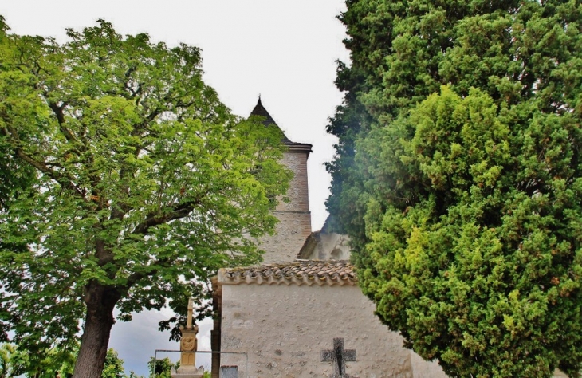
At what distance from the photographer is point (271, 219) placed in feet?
37.7

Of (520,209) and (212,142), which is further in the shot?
(212,142)

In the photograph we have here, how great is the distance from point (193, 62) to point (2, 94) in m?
4.73

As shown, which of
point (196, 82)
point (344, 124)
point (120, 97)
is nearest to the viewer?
point (344, 124)

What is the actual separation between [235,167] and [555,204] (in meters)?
6.67

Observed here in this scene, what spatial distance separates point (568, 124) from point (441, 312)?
2646mm

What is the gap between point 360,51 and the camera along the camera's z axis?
25.1 feet

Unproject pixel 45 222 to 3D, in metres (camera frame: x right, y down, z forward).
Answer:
(-5.44, 0.73, 9.43)

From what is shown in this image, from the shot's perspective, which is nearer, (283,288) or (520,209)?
(520,209)

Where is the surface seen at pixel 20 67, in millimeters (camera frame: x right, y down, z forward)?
(-6023, -2706, 9492)

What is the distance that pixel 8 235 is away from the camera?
8.98m

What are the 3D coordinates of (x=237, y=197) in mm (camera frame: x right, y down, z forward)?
(-1363, 212, 10805)

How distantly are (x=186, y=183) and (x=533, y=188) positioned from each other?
23.5ft

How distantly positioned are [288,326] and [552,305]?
4672 mm

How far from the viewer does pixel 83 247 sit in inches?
370

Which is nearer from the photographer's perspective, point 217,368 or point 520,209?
point 520,209

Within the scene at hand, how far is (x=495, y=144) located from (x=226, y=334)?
18.4ft

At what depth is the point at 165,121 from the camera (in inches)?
416

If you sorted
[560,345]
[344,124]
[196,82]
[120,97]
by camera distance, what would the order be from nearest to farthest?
[560,345]
[344,124]
[120,97]
[196,82]

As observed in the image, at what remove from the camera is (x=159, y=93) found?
447 inches

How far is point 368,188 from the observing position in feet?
21.8

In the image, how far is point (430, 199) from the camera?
18.8 feet

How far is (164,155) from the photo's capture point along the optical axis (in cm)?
969
